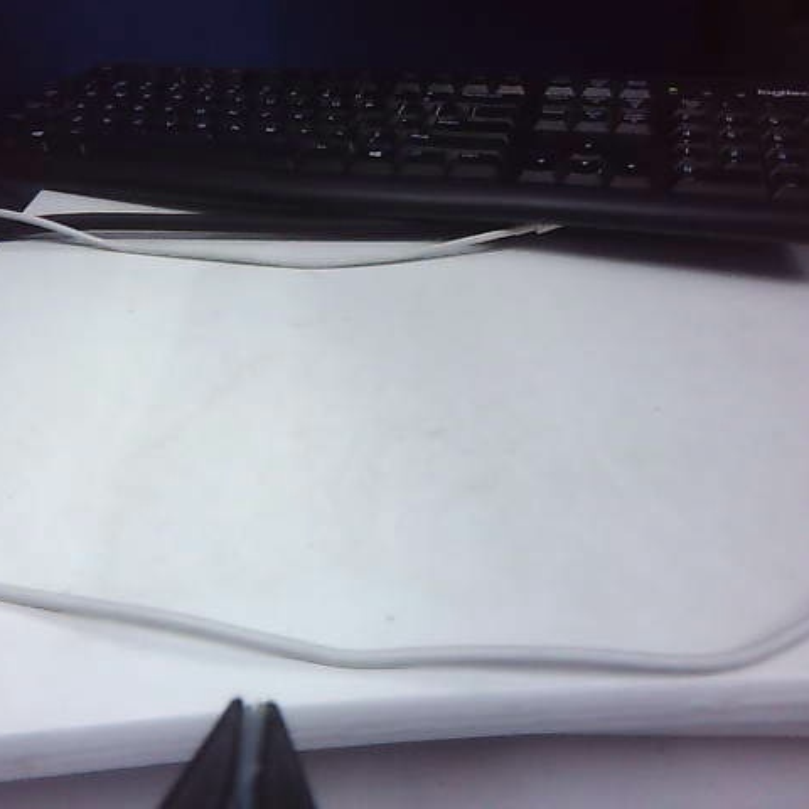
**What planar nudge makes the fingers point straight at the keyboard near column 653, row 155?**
Right by 0.152 m / up by 0.011 m

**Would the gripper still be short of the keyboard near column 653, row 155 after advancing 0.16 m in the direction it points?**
Yes

